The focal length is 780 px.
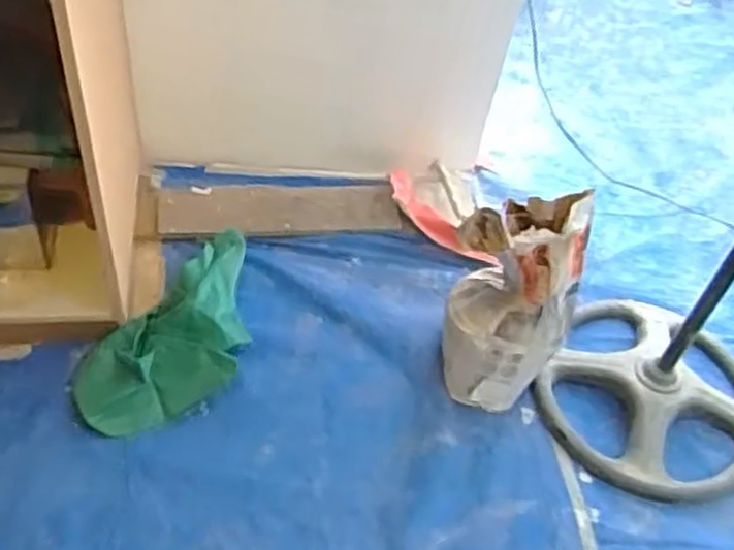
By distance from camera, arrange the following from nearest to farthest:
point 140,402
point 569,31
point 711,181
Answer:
point 140,402, point 711,181, point 569,31

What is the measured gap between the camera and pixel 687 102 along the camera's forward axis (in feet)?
7.950

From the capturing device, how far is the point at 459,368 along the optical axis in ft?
5.134

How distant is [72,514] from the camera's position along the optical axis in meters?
1.365

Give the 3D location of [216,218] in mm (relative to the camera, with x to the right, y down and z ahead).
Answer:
(-360, -135, 1842)

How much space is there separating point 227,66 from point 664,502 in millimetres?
1377

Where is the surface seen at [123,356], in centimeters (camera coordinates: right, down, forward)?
(-47.5, 15.9, 149.9)

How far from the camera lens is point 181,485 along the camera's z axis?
55.57 inches

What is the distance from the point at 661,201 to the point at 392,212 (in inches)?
29.17

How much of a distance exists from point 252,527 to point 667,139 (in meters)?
1.665

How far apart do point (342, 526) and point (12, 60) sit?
1090 mm

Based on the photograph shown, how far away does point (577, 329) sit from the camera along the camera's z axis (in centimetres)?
175.3

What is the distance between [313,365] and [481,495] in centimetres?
42.7

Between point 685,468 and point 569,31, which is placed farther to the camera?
point 569,31

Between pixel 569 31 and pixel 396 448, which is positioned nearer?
pixel 396 448

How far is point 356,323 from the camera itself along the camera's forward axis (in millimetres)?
1700

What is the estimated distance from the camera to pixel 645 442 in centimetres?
154.5

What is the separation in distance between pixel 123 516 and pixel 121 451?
0.128 metres

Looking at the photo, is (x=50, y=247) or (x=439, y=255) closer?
(x=50, y=247)

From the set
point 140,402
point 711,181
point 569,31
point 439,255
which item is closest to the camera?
point 140,402

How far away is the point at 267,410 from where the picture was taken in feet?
5.055

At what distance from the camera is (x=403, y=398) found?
1583 mm

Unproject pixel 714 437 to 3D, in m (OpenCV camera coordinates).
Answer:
(0.705, 0.329, 1.603)
